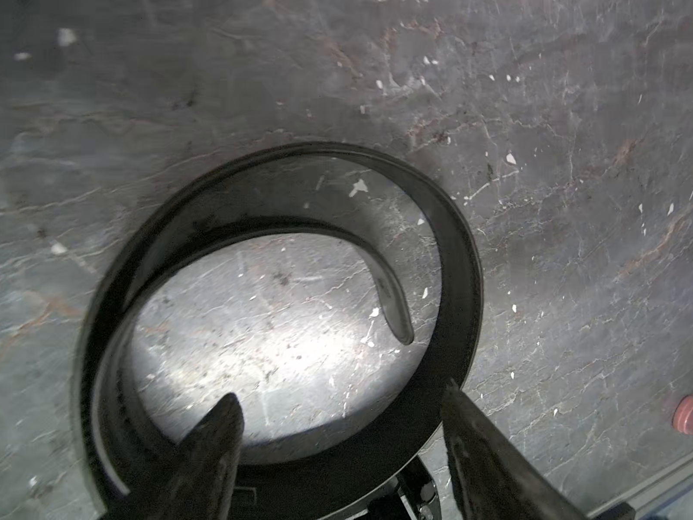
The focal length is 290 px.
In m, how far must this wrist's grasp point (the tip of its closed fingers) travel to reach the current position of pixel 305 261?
0.080

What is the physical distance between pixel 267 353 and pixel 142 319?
62mm

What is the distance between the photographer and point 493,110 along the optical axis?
0.589ft

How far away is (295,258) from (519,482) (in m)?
0.122

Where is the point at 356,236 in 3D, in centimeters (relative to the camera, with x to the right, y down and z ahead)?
(0.6, -1.3, 16.3)

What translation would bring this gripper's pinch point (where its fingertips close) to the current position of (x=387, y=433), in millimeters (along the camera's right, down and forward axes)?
(27, 55, 90)

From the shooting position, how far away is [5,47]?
102mm

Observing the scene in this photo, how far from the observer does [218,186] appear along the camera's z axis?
0.135 meters

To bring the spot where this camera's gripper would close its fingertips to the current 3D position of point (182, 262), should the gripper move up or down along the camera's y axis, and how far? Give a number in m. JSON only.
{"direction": "up", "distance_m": 0.047}

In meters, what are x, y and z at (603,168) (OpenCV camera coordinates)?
(0.199, -0.066, 0.225)

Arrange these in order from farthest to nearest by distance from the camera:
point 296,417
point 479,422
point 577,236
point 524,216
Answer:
point 577,236 > point 524,216 > point 296,417 > point 479,422

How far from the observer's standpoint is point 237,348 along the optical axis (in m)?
0.155

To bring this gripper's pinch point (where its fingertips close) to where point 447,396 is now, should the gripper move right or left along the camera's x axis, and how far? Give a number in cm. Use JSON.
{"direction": "right", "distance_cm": 3.3}

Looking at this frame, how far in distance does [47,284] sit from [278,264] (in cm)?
9.6

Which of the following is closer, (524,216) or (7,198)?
(7,198)

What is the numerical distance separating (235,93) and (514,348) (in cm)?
25.0

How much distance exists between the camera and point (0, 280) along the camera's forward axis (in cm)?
11.6

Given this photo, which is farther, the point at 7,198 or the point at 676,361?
the point at 676,361

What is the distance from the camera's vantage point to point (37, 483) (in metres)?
0.136

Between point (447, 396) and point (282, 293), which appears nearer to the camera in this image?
point (447, 396)

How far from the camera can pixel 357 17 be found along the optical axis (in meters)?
0.141

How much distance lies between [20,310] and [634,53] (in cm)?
39.4

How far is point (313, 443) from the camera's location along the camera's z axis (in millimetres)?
185

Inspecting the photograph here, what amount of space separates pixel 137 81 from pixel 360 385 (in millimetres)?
186

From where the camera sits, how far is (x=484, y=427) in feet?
0.252

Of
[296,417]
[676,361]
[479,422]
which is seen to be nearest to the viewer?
[479,422]

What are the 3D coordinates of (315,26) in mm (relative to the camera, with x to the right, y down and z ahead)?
(-15, -104, 136)
